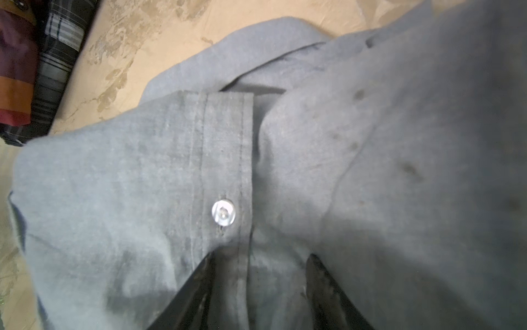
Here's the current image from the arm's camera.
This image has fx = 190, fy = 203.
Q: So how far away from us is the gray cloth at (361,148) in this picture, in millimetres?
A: 92 millimetres
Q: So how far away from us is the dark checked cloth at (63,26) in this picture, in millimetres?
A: 250 millimetres
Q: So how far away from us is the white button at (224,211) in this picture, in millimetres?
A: 94 millimetres
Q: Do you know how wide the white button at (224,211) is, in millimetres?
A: 12 millimetres
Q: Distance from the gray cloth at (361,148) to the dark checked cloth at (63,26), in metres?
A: 0.391 metres
